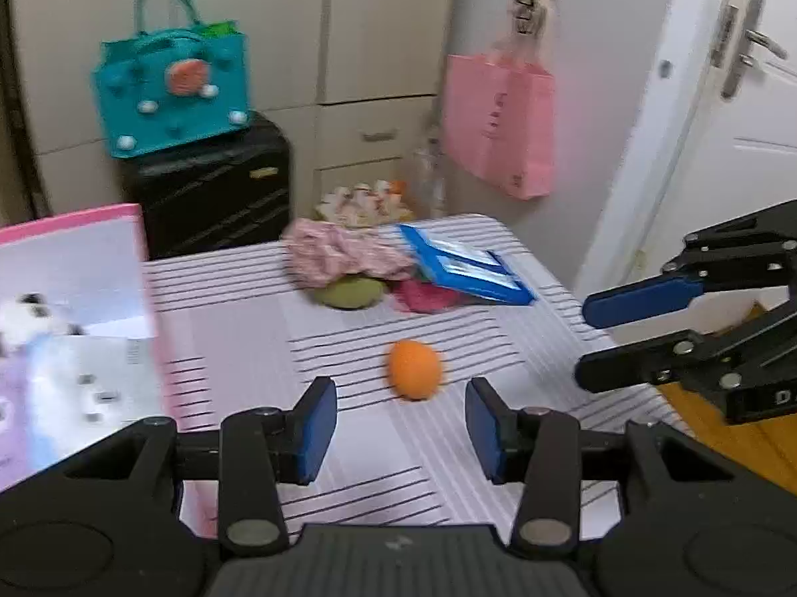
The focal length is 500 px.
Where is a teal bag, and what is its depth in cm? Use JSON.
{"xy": [168, 87], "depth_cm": 79.3}
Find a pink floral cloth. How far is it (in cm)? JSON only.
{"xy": [324, 253], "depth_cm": 38.8}
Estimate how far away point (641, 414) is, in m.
0.376
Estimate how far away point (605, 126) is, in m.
0.842
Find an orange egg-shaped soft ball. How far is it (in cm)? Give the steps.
Position in the image: (413, 365)
Edges: (414, 340), (414, 399)
Apparent span = 399 − 340 = 59 px
True span ≈ 4.4 cm
Distance from the camera = focal length × true span ÷ apparent span = 500 × 4.4 ÷ 59 = 37.3 cm
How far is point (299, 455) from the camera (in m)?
0.098
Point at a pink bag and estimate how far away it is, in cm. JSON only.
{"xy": [498, 99], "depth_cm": 101.4}
